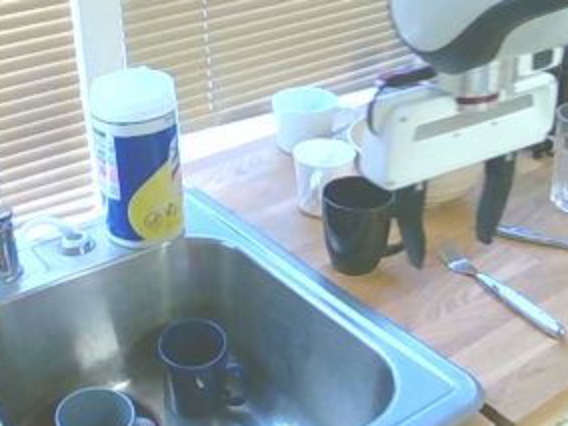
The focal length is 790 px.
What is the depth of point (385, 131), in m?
0.649
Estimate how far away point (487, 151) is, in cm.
70.5
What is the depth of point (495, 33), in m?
0.496
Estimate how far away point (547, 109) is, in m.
0.719
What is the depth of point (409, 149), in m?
0.665
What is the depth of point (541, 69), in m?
0.681
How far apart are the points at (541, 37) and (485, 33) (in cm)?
6.2
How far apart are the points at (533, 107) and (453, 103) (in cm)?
9.9
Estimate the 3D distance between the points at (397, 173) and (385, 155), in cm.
2.3
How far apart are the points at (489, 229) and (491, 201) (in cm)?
3.0
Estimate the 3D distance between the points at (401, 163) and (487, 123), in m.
0.095
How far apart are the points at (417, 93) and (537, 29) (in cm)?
14.9
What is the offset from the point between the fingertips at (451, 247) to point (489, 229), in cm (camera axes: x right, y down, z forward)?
3.8, -1.6, 0.5
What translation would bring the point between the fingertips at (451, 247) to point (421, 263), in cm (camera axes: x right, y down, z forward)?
-3.7, 1.1, -2.7
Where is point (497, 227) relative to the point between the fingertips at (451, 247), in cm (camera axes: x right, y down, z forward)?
4.5, -1.9, 0.2
